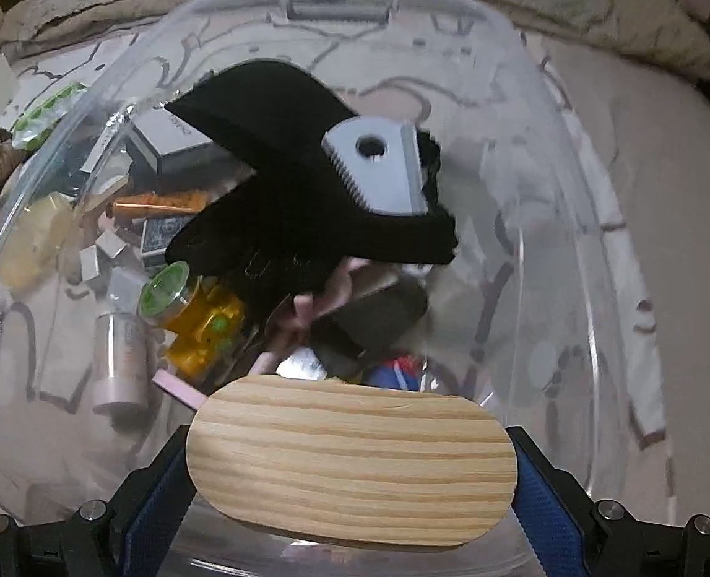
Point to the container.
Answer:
(584, 246)

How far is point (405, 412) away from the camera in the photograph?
0.307ft

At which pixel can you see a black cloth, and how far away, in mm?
(287, 171), 226 mm

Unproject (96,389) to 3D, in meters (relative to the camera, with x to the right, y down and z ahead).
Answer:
(-0.203, 0.073, 0.242)

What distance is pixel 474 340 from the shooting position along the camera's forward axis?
308 mm

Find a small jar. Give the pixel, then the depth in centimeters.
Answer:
(119, 358), 25.5 centimeters

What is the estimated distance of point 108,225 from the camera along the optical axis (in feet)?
1.14

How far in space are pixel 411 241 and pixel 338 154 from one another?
0.13m

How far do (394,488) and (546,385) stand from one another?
10.26 inches

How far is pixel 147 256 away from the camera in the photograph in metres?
0.32

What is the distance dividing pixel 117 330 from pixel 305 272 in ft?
0.55

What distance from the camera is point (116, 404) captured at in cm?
24.2

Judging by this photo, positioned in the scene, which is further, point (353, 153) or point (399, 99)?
point (399, 99)

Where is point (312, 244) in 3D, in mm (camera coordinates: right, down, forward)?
(-29, -30, 263)

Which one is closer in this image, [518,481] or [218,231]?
[518,481]

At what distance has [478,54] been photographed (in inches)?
21.18

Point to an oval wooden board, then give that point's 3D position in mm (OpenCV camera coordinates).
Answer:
(352, 466), at (-1, 43, 86)

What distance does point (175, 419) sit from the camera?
27.4cm

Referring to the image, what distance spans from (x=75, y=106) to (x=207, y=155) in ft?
0.64

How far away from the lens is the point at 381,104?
1.489 ft

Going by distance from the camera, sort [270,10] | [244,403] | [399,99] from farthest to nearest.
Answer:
1. [399,99]
2. [270,10]
3. [244,403]

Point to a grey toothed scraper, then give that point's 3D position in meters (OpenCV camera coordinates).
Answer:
(380, 167), at (0.023, -0.109, 0.332)

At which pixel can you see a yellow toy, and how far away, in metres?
(201, 333), 0.245 metres
